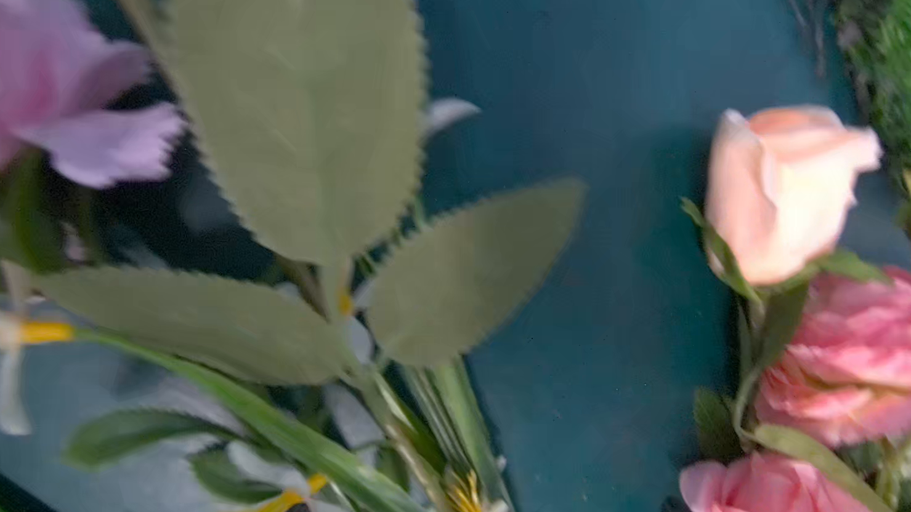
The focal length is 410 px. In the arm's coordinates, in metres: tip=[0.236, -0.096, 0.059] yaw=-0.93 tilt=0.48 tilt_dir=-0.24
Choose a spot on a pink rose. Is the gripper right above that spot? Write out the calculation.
Pink rose: pixel (791, 160)
Spot straight below the gripper: (444, 428)
Gap right in the picture ≈ 0.098 m
Gap up in the picture ≈ 0.075 m
Picture right, in the arm's axes = (cos(yaw), sin(yaw)) = (cos(-0.93), sin(-0.93)) = (0.598, -0.802)
Picture up, in the arm's axes = (-sin(yaw), cos(yaw)) = (0.802, 0.598)
Move = gap right × picture right + gap up × picture up = 0.098 × (0.598, -0.802) + 0.075 × (0.802, 0.598) = (0.119, -0.034) m
Goal = tip + move = (0.236, -0.096) + (0.119, -0.034) = (0.355, -0.130) m
Length of the move = √(0.119² + (-0.034)²) = 0.124 m
Lined up (within 0.02 m)? 0.124 ≥ 0.02, so no
